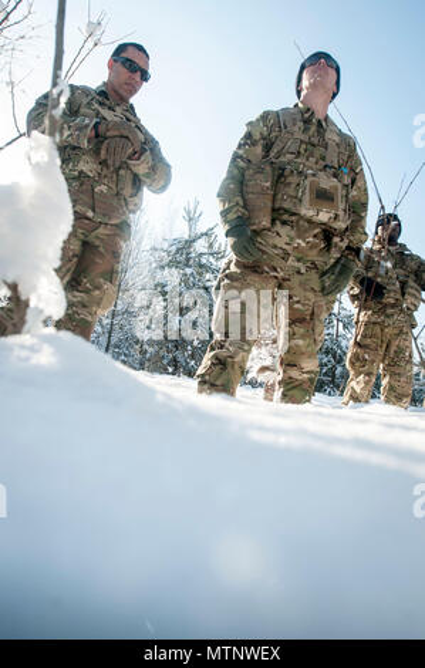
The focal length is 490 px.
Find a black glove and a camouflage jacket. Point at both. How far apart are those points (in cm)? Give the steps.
Black glove: pixel (242, 242), depth ≈ 215.2 cm
Camouflage jacket: pixel (299, 181), depth ≈ 235.1 cm
Difference in the image plane ≈ 43.7 cm
Depth difference = 235.1 - 215.2 = 19.9 cm
Straight-line distance = √(difference in the image plane² + depth difference²) = √(43.7² + 19.9²) = 48.0 cm
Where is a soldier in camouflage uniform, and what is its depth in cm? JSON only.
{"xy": [290, 230], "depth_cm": 235.5}
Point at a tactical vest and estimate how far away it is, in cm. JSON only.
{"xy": [300, 176], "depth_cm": 235.8}
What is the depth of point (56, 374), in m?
0.88
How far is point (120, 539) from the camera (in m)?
0.73
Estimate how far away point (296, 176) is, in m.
2.35
